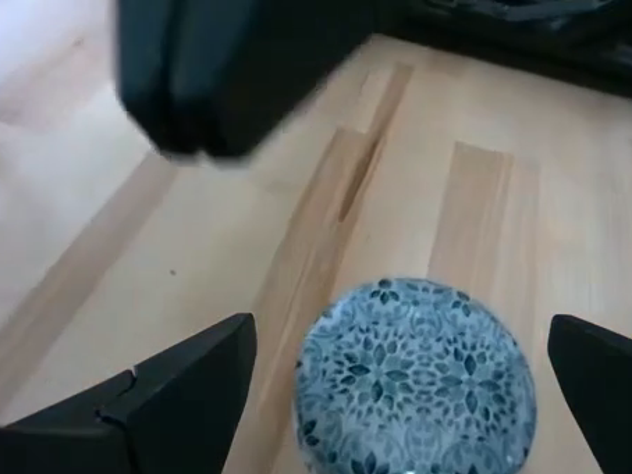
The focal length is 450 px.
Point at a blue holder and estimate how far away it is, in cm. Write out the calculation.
Location: (416, 382)
Opposite edges: (297, 389), (533, 389)
Apparent span = 533 − 297 = 236 px
Physical span ≈ 6.1 cm
Depth = focal length × physical span ÷ apparent span = 450 × 6.1 ÷ 236 = 11.6 cm
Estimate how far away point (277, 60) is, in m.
0.05
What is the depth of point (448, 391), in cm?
11.2
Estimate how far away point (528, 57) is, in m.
0.27
